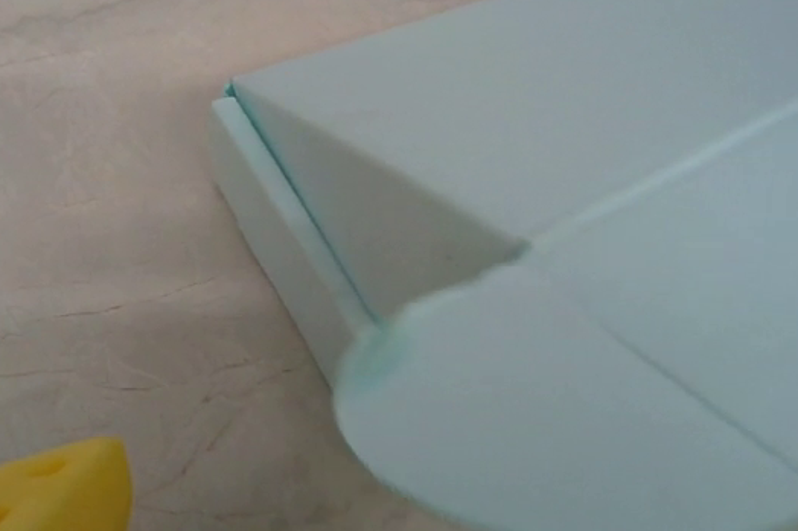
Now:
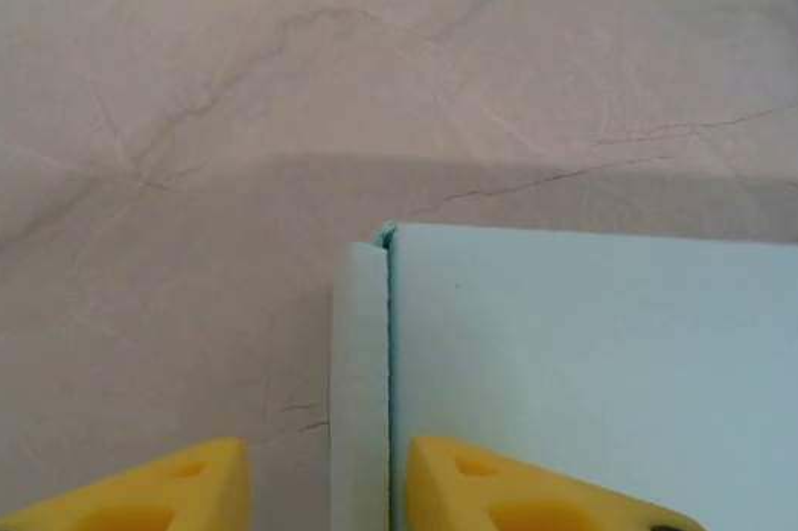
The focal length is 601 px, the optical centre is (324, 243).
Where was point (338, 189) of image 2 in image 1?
out of view
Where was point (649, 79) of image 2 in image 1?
out of view
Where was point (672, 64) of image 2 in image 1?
out of view
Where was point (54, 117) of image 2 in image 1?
out of view
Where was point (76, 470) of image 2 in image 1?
[181, 110]
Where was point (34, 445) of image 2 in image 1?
[154, 95]
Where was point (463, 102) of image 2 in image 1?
out of view
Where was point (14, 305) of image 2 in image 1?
[139, 25]
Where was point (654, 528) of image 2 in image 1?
on the gripper
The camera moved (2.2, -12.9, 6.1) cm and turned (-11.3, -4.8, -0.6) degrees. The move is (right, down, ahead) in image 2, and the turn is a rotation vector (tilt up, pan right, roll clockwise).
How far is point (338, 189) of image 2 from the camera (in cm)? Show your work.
Match in image 1: out of view, so can't triangulate
Estimated depth ~ 14.7 cm
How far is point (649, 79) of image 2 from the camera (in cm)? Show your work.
Match in image 1: out of view, so can't triangulate
Estimated depth ~ 16.5 cm
